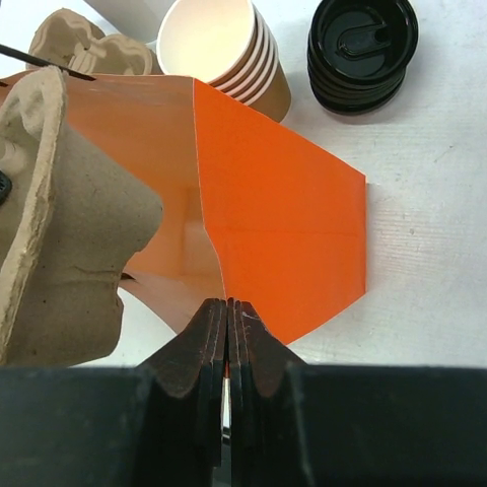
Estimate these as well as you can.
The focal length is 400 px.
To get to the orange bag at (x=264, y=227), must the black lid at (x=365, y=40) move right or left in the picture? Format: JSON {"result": "left"}
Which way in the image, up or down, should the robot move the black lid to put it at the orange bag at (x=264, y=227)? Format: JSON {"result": "down"}
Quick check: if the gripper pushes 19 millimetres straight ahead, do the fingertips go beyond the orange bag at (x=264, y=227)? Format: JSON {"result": false}
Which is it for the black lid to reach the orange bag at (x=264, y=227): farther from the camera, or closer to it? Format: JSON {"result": "closer"}
